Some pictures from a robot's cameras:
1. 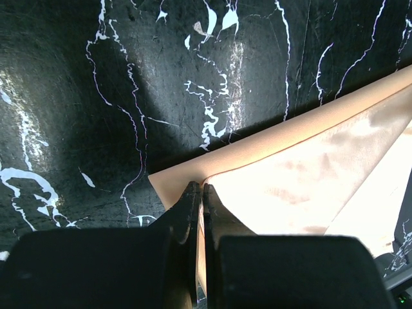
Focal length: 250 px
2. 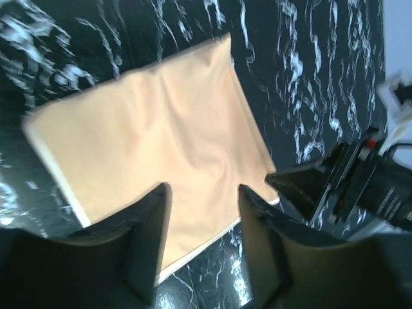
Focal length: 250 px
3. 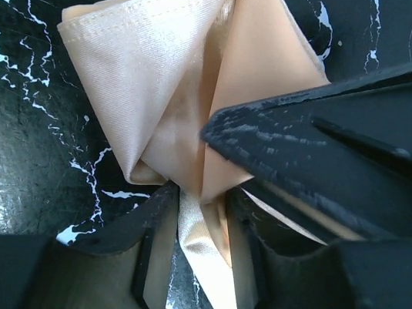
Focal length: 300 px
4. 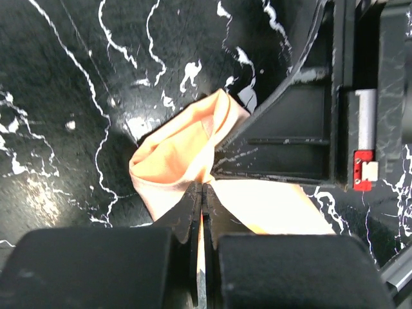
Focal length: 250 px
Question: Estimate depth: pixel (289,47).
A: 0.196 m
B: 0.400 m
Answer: A

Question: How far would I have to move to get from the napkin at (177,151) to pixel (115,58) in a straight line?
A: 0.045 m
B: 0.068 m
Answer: B

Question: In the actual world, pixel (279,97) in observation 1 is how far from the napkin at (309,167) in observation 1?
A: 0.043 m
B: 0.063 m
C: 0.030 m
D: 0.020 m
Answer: B

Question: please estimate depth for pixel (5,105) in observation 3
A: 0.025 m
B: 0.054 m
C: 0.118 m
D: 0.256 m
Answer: C

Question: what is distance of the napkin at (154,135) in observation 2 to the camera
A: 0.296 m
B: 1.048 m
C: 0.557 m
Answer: A

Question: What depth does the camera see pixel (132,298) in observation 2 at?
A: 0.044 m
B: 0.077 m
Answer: B

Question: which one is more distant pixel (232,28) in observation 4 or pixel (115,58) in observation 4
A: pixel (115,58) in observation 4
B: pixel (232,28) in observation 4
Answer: B

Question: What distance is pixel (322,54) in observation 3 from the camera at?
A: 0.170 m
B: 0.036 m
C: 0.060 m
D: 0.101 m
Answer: A

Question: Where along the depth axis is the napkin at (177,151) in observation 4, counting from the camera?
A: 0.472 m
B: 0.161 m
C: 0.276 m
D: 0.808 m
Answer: B

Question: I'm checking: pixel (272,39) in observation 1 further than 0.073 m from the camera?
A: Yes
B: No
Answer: A

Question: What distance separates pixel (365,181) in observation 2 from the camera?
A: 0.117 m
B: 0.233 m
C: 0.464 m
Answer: B

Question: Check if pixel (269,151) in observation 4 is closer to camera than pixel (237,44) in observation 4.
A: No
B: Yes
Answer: B

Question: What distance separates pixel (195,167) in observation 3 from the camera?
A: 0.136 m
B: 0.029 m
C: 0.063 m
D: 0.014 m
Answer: A

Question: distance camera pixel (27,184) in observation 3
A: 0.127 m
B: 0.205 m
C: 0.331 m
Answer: A

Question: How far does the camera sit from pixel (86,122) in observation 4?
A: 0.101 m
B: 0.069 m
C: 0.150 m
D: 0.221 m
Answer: C

